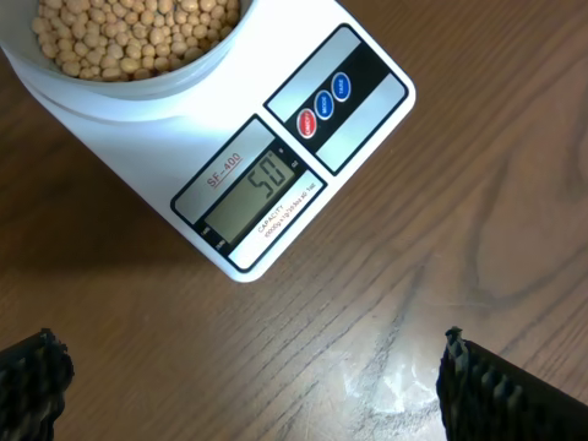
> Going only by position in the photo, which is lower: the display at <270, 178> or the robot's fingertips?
the robot's fingertips
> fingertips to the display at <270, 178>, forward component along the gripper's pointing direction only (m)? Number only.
0.132
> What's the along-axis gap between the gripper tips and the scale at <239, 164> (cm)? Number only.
13.3
